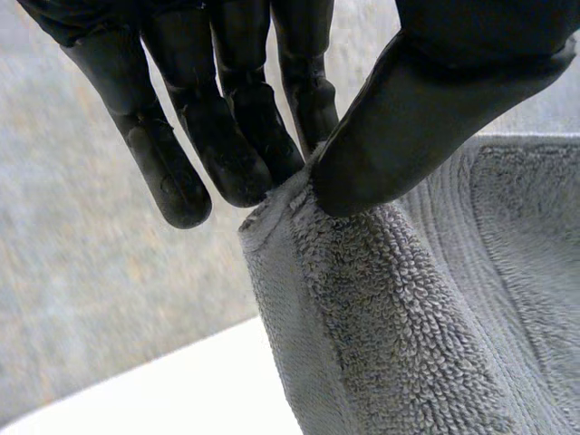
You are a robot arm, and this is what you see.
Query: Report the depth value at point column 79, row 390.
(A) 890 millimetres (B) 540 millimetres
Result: B
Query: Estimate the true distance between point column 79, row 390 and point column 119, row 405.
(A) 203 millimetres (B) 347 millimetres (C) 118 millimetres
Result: C
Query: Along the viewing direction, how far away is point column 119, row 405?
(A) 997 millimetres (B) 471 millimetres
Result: B
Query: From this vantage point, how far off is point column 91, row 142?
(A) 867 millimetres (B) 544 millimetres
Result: B
